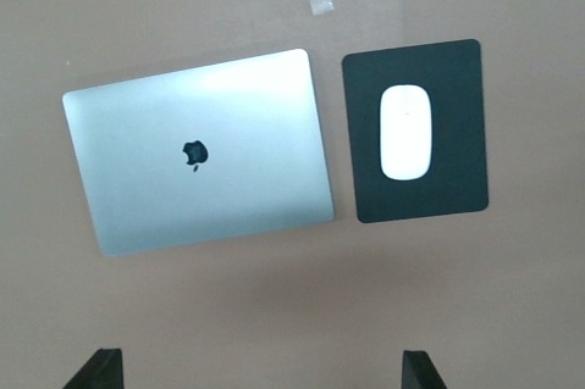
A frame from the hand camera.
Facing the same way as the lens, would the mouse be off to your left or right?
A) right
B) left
A)
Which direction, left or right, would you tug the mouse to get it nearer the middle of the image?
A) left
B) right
A)
